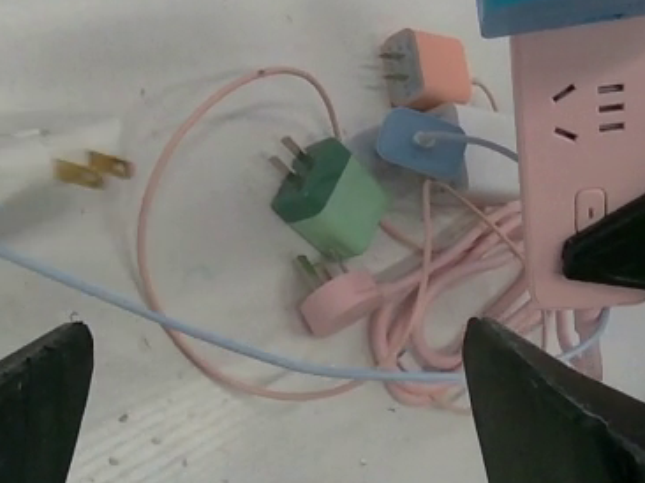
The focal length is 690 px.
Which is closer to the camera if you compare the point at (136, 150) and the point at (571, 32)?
the point at (571, 32)

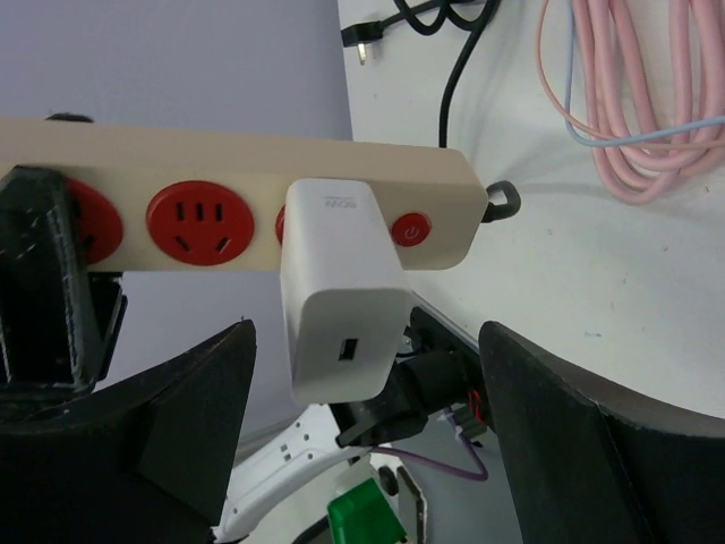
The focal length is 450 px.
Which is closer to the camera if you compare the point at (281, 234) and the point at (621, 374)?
the point at (281, 234)

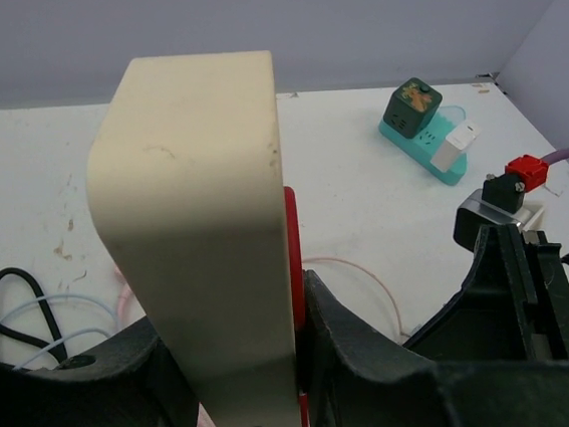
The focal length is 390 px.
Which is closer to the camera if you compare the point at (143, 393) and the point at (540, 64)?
the point at (143, 393)

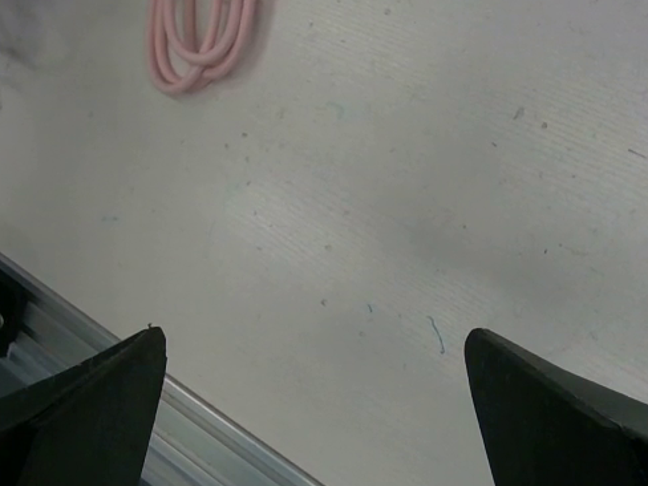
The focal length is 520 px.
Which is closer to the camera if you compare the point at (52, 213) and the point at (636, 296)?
the point at (636, 296)

